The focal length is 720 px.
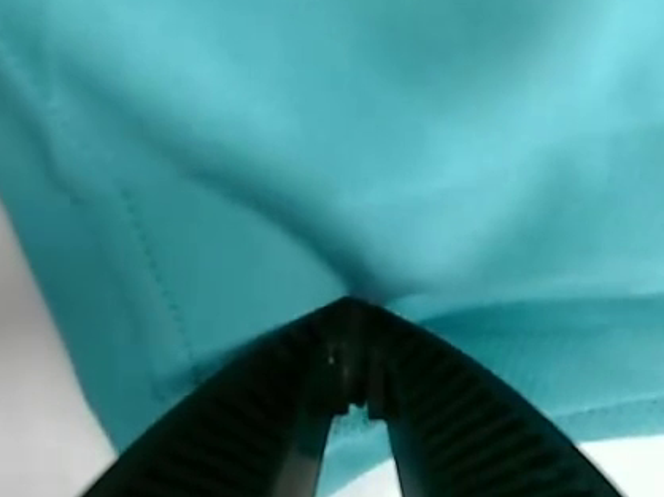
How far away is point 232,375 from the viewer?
108mm

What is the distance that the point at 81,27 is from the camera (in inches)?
4.27

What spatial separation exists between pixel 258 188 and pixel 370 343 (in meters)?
0.031

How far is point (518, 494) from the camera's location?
8.4 cm

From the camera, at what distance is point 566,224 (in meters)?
0.118

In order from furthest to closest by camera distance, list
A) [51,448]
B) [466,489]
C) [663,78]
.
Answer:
[51,448] > [663,78] > [466,489]

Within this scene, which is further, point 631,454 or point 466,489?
point 631,454

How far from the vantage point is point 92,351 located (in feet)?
0.423

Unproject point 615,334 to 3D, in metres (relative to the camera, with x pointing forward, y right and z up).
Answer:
(0.124, 0.050, -0.015)

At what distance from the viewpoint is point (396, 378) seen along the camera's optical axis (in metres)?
0.107

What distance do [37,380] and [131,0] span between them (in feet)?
0.215

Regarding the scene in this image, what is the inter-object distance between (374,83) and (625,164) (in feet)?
0.142

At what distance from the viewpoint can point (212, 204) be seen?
12.1cm

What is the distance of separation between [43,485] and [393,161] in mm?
87

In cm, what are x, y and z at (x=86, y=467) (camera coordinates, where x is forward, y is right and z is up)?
(13.6, -4.4, -3.9)

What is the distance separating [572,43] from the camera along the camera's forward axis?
0.107 m

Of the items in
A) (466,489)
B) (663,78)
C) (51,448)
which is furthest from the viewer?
(51,448)

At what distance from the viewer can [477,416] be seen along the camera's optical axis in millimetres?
97

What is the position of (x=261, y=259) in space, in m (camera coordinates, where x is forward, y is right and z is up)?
(0.124, -0.012, -0.002)

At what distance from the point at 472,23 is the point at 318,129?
0.029 m

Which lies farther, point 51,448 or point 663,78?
point 51,448

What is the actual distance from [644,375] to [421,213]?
0.050 metres

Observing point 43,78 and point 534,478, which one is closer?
point 534,478
